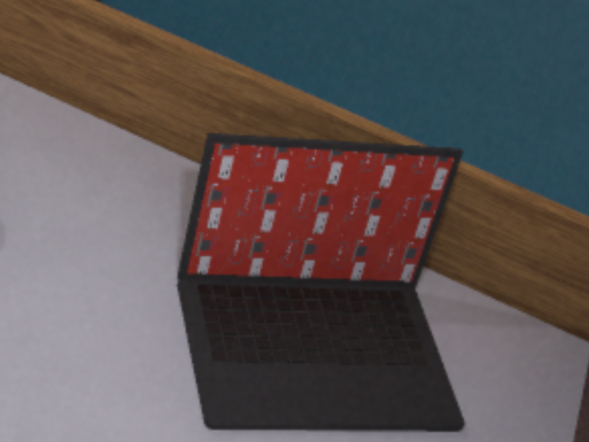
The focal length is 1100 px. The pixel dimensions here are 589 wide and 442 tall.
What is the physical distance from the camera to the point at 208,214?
127.1 centimetres

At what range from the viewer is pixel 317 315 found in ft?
4.370

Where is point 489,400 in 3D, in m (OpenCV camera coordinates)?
(0.224, 0.211, 1.344)

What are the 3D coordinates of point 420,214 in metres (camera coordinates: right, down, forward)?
(0.146, -0.006, 1.363)

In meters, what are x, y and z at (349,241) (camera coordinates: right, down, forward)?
(0.064, 0.025, 1.351)

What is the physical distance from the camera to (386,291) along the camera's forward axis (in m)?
1.396

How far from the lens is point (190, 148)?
1.469 m

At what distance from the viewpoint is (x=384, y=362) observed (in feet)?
4.320

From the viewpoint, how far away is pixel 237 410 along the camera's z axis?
1.199 metres

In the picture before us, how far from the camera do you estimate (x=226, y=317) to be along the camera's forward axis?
1.284 m

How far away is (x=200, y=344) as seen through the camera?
124.6 centimetres

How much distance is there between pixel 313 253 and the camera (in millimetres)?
1344
